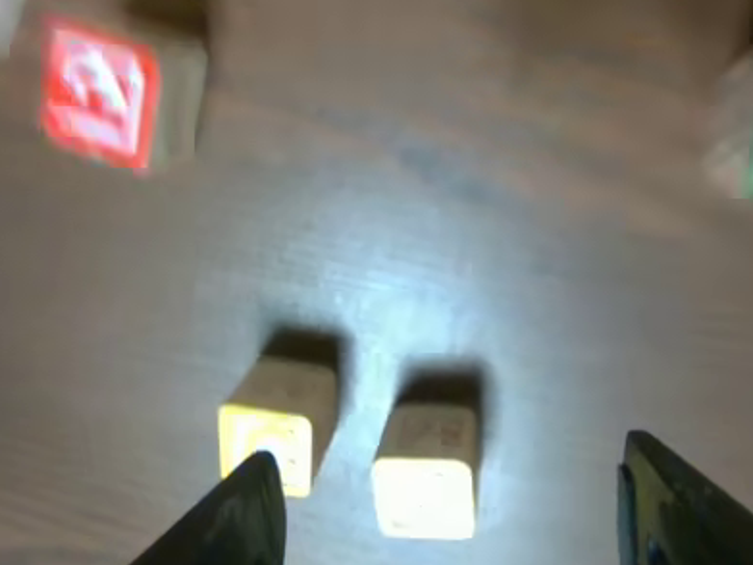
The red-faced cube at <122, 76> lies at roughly 158 mm from the camera.
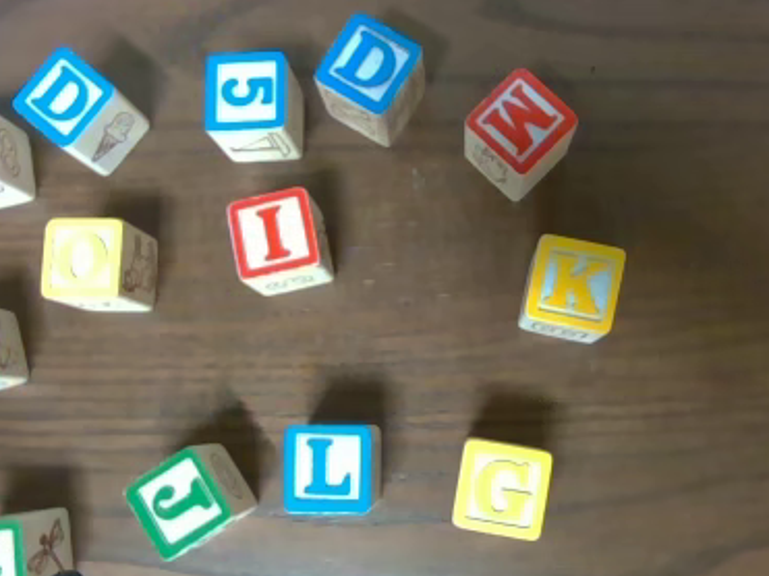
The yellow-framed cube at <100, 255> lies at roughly 245 mm from the camera.
